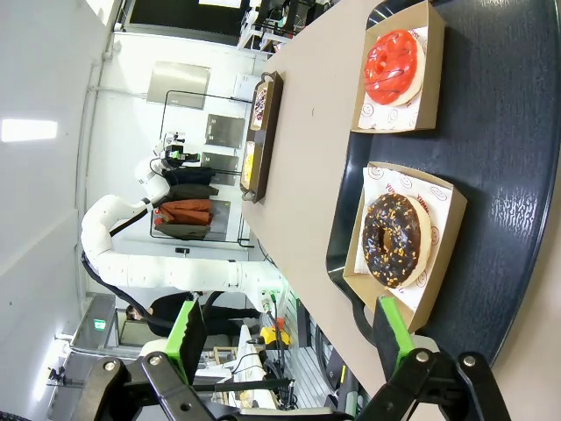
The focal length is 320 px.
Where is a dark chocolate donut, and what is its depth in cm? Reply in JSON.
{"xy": [396, 239], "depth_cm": 28.4}
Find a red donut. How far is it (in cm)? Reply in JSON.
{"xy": [394, 64], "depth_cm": 30.3}
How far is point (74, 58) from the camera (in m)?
2.48
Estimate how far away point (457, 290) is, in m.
0.25
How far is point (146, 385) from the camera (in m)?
0.09
